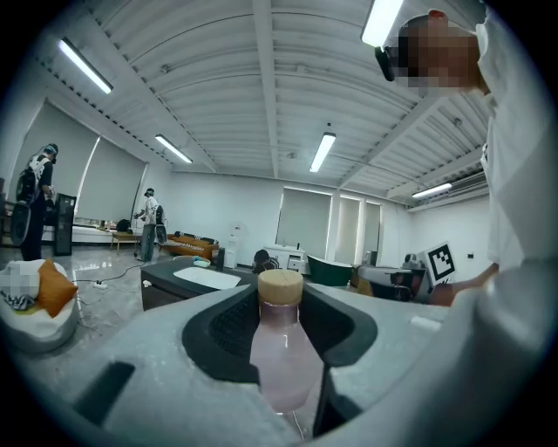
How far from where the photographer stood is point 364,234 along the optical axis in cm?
388.2

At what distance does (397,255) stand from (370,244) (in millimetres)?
1171

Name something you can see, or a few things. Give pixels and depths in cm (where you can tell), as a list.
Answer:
- pale pink bottle (282, 349)
- sink counter (166, 272): 68.4 cm

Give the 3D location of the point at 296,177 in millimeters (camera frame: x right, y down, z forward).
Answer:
(511, -1276, 3761)

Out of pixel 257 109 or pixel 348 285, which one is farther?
pixel 348 285

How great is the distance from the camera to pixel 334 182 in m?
3.73

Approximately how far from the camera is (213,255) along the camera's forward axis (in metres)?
3.20

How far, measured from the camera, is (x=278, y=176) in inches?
148.26

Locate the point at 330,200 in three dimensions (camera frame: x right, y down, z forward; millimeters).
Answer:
(1654, -662, 4060)

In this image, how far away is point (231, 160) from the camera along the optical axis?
339.8 centimetres

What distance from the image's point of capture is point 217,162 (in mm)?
3600

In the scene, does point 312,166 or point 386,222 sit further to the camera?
point 386,222

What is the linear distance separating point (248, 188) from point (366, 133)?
3.38 meters

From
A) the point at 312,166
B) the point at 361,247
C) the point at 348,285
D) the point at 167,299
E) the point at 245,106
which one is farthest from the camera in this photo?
the point at 361,247

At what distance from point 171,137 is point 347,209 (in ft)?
17.66

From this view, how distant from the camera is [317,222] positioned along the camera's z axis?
13.069 feet

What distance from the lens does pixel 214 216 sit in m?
3.90

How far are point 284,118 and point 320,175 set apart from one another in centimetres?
211.3
